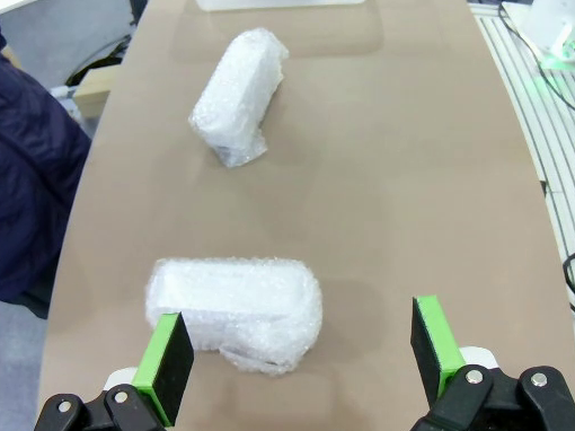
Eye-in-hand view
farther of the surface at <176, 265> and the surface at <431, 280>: The surface at <431, 280>.
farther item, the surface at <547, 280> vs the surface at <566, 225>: The surface at <566, 225>.
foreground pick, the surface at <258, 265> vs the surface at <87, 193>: The surface at <258, 265>.
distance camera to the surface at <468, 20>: 60.1 centimetres.
